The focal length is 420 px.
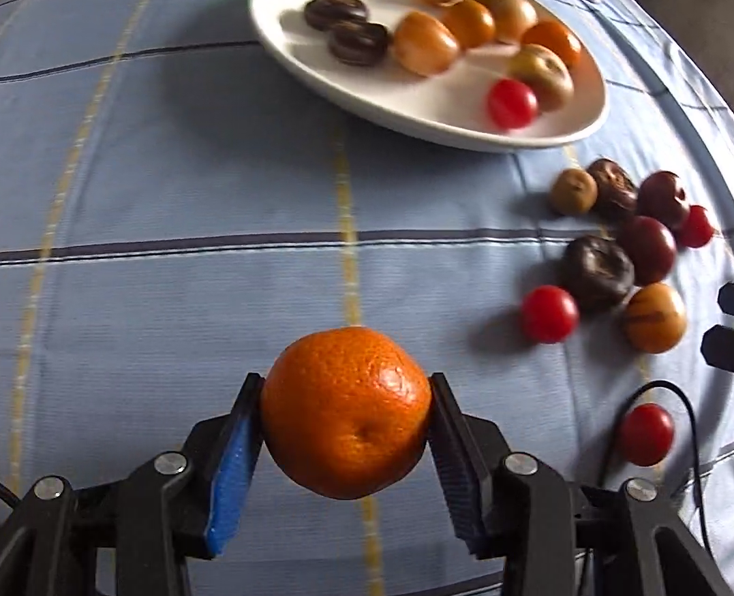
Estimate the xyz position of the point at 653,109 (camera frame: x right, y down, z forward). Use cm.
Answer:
(28.2, -17.8, 30.6)

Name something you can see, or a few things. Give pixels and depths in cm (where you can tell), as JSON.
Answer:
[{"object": "white plate", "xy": [296, 58]}, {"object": "mandarin", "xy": [345, 412], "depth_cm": 9.4}]

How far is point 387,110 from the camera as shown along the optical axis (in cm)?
18.0

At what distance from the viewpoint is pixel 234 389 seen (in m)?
0.161

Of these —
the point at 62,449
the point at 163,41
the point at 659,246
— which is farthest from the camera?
the point at 163,41

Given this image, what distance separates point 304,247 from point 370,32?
142 mm

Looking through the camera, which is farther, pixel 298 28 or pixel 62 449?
pixel 298 28

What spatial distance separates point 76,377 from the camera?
14.9 cm

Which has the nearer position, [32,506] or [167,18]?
[32,506]

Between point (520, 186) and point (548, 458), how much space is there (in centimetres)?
15.0

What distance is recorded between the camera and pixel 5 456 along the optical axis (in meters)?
0.127

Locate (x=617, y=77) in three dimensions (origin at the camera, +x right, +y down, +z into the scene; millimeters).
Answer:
(248, -211, 315)

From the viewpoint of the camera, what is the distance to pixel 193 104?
0.216 meters

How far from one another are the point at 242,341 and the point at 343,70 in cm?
17.0

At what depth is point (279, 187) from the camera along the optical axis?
0.202m

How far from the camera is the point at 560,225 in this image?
0.222m

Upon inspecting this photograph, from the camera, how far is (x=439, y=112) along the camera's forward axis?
0.742 feet

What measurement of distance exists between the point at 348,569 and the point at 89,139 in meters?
0.261
